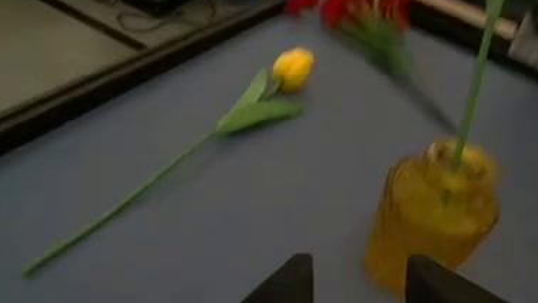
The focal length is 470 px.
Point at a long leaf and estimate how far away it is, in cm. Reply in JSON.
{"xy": [253, 115], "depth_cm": 42.0}
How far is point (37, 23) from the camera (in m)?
2.088
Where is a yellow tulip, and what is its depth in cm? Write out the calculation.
Pixel: (292, 67)
Endpoints: (281, 89), (301, 49)
Span in the image = √((301 - 281)² + (89 - 49)²) = 45 px
True span ≈ 4.5 cm
Depth = focal length · true span / span in the image = 470 · 4.5 / 45 = 47.0 cm
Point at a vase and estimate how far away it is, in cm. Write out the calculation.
Pixel: (438, 209)
Endpoints: (379, 203), (484, 237)
Span in the image = √((484 - 379)² + (237 - 203)²) = 110 px
True span ≈ 6.8 cm
Depth = focal length · true span / span in the image = 470 · 6.8 / 110 = 29.1 cm
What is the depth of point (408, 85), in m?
0.550
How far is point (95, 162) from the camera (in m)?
0.352
